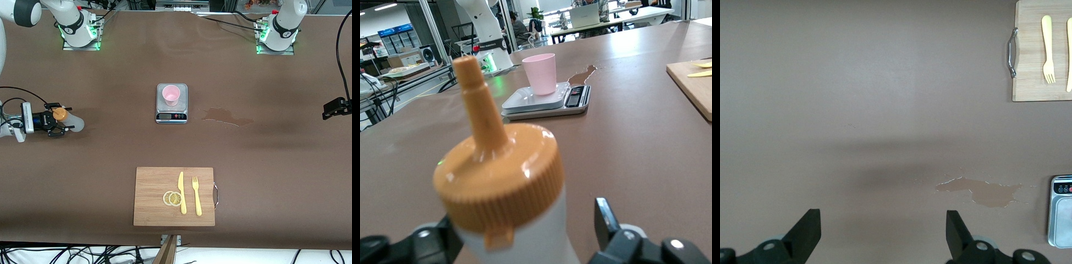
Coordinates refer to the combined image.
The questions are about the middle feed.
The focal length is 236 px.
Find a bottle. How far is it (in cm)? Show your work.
Position in the image: (525, 228)
Opposite edges: (433, 175), (559, 153)
Span in the image = √((559 - 433)² + (175 - 153)²) = 128 px
Actual span ≈ 5.3 cm
Distance = focal length · actual span / span in the image = 236 · 5.3 / 128 = 9.8 cm
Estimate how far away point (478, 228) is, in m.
0.087
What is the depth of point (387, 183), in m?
0.402
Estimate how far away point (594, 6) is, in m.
2.545
